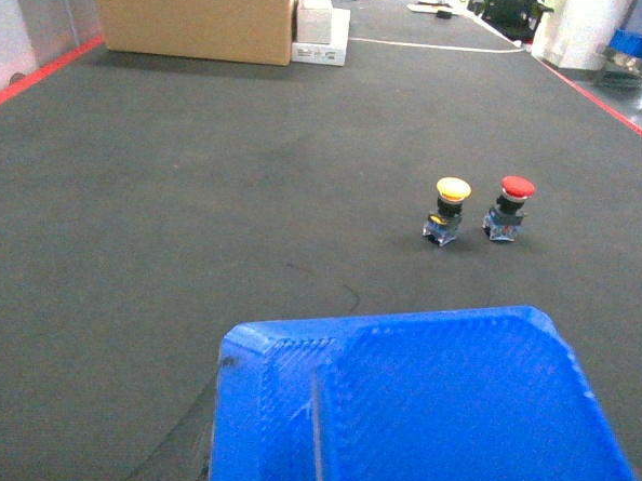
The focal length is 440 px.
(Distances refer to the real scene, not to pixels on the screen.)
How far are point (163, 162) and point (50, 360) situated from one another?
37.2 cm

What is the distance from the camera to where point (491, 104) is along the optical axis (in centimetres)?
100.8

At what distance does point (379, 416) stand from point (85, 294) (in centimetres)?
45.1

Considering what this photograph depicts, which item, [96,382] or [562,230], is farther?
[562,230]

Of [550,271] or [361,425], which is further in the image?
[550,271]

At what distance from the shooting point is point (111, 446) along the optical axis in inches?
12.76

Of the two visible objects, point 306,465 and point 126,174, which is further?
point 126,174

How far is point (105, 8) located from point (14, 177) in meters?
0.628

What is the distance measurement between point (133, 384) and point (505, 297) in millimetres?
383

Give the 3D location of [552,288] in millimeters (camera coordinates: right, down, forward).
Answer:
(267, 55, 497)

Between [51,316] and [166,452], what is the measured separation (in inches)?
16.60

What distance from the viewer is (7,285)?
1.460ft

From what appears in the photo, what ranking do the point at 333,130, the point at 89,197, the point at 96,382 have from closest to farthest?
the point at 96,382 < the point at 89,197 < the point at 333,130

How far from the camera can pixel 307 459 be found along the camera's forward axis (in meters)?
0.061

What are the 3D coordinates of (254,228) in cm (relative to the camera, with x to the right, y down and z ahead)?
(-8.3, -1.4, 55.2)

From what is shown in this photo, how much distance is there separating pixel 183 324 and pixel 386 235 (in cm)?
27.1

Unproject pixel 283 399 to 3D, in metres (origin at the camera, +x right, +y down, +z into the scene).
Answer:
(-0.006, 0.025, 0.068)

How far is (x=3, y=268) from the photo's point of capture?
465 millimetres

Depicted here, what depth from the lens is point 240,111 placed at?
2.820 ft

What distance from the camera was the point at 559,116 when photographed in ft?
3.219

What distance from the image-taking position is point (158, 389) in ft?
1.190

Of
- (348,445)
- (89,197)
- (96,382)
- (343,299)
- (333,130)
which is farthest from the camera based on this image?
(333,130)

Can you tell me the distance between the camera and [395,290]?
1.565 feet
